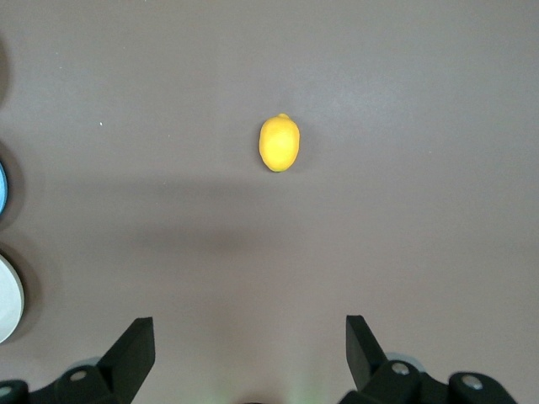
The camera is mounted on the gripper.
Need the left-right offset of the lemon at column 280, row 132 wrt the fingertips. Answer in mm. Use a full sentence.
The sideways correction needed to align the end effector with the lemon at column 280, row 132 is 27 mm right.
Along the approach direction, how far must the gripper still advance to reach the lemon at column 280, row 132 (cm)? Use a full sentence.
Depth-wise, along the approach, the lemon at column 280, row 132 lies in front of the fingers by 34.5 cm.
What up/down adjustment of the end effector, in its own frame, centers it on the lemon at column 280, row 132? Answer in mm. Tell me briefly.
It's 127 mm up.
